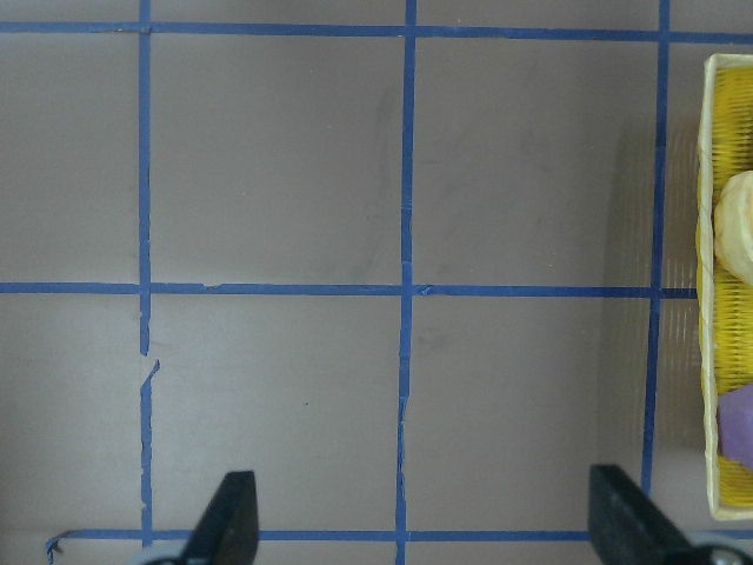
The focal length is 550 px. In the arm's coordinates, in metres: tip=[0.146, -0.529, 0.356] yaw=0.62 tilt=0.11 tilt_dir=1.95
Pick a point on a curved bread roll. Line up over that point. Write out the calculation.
Curved bread roll: pixel (733, 214)
Spot straight below the gripper: (385, 347)
Offset right in the picture ≈ 0.299 m
Offset up in the picture ≈ 0.112 m
Picture right, in the arm's axes = (cos(yaw), sin(yaw)) = (cos(0.62), sin(0.62)) = (0.814, 0.581)
Picture up, in the arm's axes = (-sin(yaw), cos(yaw)) = (-0.581, 0.814)
Move = offset right · picture right + offset up · picture up = 0.299 · (0.814, 0.581) + 0.112 · (-0.581, 0.814) = (0.178, 0.265) m
Target = tip + move = (0.146, -0.529) + (0.178, 0.265) = (0.324, -0.264) m
Length of the move = √(0.178² + 0.265²) = 0.319 m
Lined up before moving (within 0.02 m)? 0.319 ≥ 0.02, so no
